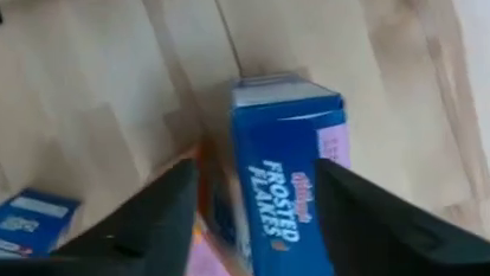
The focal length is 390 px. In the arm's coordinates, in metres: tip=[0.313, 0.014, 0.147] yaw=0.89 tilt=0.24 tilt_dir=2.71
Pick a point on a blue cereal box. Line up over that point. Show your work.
Blue cereal box: pixel (289, 111)
Where the gripper would land: (261, 156)
Error right in the picture ~ 0.009 m
Error up in the picture ~ 0.015 m
Picture right, in the arm's axes = (cos(yaw), sin(yaw)) = (cos(0.89), sin(0.89)) = (0.629, 0.777)
Picture up, in the arm's axes = (-sin(yaw), cos(yaw)) = (-0.777, 0.629)
Move = error right * picture right + error up * picture up = 0.009 * (0.629, 0.777) + 0.015 * (-0.777, 0.629) = (-0.006, 0.016) m
New position = tip + move = (0.313, 0.014) + (-0.006, 0.016) = (0.307, 0.030) m
Length of the move = sqrt((-0.006)**2 + 0.016**2) = 0.017 m
Lined up already (within 0.02 m)? 0.017 < 0.02, so yes
